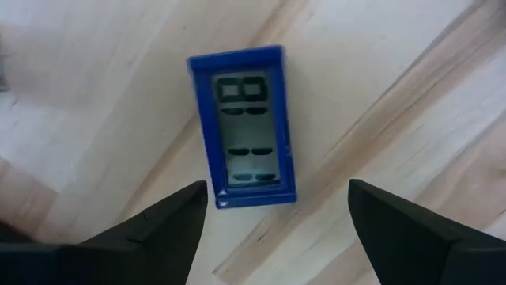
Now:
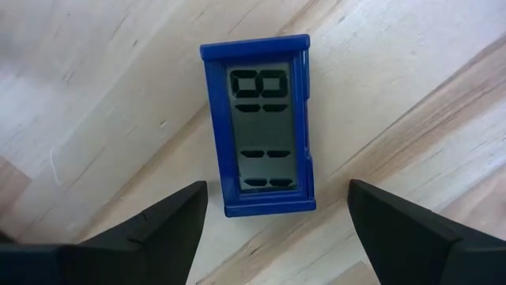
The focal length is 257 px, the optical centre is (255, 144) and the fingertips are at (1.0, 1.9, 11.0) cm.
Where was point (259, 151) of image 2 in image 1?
[245, 149]
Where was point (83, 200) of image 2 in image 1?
[104, 205]
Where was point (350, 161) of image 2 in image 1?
[336, 146]
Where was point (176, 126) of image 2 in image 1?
[175, 132]
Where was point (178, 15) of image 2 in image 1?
[164, 32]
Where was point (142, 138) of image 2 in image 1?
[147, 145]
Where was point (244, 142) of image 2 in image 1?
[231, 141]
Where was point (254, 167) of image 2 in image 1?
[241, 164]
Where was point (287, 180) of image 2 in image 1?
[271, 175]
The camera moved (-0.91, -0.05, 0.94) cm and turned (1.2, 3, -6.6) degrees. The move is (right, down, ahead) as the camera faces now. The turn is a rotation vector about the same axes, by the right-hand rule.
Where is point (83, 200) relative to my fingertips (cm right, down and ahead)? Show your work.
In image 1: (104, 205)
Lens distortion: small
Corrected for the turn = (104, 205) rotated by (-1.2, -3, 6.6) degrees = (78, 194)
Disparity in y = 194 - 200 = -6 px, too small to triangulate
Estimated depth ≈ 11.3 cm
Right of the camera = (x - centre x) * depth / focal length = (83 - 255) * 11.3 / 257 = -7.6 cm
Down from the camera = (y - centre y) * depth / focal length = (200 - 144) * 11.3 / 257 = 2.5 cm
From the fingertips = (right, down, depth) - fingertips = (-7.6, 2.5, 11.3) - (1.0, 1.9, 11.0) = (-8.6, 0.6, 0.3) cm
Is that point where the fingertips would close? no
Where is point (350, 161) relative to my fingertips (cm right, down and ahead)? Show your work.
In image 1: (336, 146)
Lens distortion: small
Corrected for the turn = (336, 146) rotated by (-1.2, -3, 6.6) degrees = (320, 160)
Disparity in x = 320 - 350 = -30 px
Pixels from centre = 320 - 255 = 65 px
Depth = (focal length * move right - pixels from centre * move ahead) / disparity = (257 * (-0.91) - 65 * 0.94) / (-30) = (-233.87 - 61.1) / (-30) = -294.97 / (-30) = 9.8 cm
Right of the camera = (x - centre x) * depth / focal length = (350 - 255) * 9.8 / 257 = 3.6 cm
Down from the camera = (y - centre y) * depth / focal length = (161 - 144) * 9.8 / 257 = 0.6 cm
From the fingertips = (right, down, depth) - fingertips = (3.6, 0.6, 9.8) - (1.0, 1.9, 11.0) = (2.6, -1.3, -1.2) cm
Is that point where the fingertips would close? maybe
